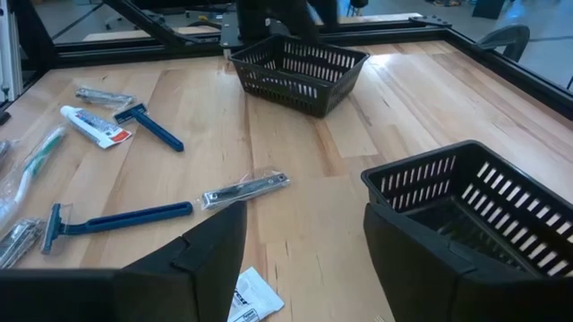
How much is the distance from the soft toothpaste tube @ <89, 125> to the silvery crinkly packet @ <243, 190> in cm?
Answer: 21.8
The surface at <448, 247> and the slim blue razor @ <117, 219>: distance in cm?
Answer: 25.3
I'd like the distance from the camera to the silvery crinkly packet @ <243, 190>. Answer in cm.
Answer: 26.1
What distance is there between the surface at <534, 114> and the surface at <529, 244> in cm?
Answer: 23.8
What is the distance between the camera and the soft toothpaste tube @ <89, 125> in cm?
Answer: 33.8
Compare the slim blue razor @ <117, 219> with the surface at <105, 165>: which one is closer to the camera?
Answer: slim blue razor @ <117, 219>
